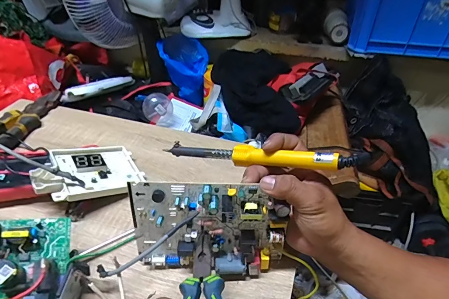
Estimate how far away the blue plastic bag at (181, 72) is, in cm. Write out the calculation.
Edges: (170, 35), (201, 105)
Physical size across the line of sight ~ 28.6 cm
Size in pixels = sqrt((201 - 170)**2 + (105 - 35)**2) = 77 px
Focal length ~ 310 px
Depth = focal length * physical size / size in pixels = 310 * 28.6 / 77 = 115.1 cm
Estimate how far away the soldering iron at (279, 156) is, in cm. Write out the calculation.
Edges: (165, 150), (362, 164)
Physical size across the line of sight ~ 22.4 cm
Size in pixels = sqrt((362 - 165)**2 + (164 - 150)**2) = 197 px
Depth = focal length * physical size / size in pixels = 310 * 22.4 / 197 = 35.2 cm
